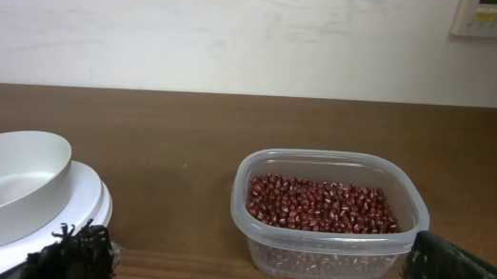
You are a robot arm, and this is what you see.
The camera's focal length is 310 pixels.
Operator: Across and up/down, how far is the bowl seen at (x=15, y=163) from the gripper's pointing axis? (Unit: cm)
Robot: 24.9 centimetres to the left, 8.5 centimetres down.
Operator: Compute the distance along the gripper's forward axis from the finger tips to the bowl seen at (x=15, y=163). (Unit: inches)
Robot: 7.5 inches.
